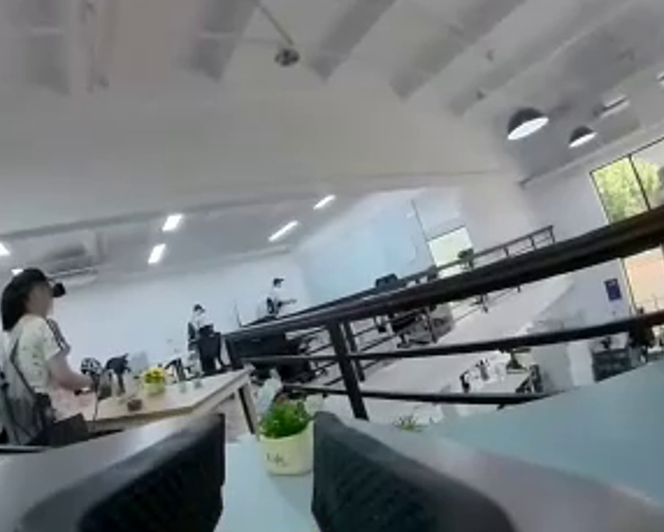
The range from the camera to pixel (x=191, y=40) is 267.4 centimetres.
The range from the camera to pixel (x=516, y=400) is 102.5 centimetres.
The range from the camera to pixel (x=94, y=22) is 179.0 centimetres.
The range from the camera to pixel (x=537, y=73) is 469.4 centimetres.
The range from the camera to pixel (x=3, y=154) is 191.4 centimetres.
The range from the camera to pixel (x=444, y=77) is 453.7 centimetres.
